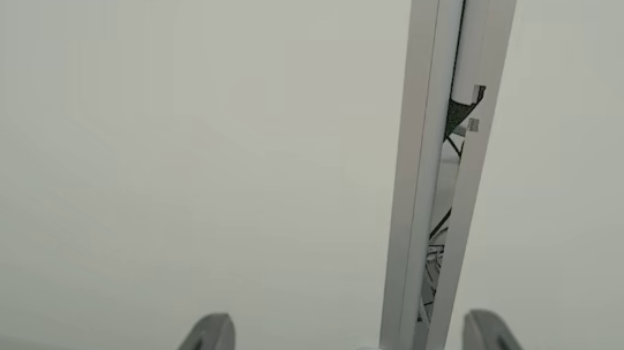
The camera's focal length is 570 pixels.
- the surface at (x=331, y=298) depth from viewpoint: 53.9 cm
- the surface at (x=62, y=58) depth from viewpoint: 51.5 cm
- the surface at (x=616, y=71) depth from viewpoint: 39.7 cm
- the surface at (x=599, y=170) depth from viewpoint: 42.5 cm
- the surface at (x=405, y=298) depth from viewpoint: 51.6 cm
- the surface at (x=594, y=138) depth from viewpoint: 41.8 cm
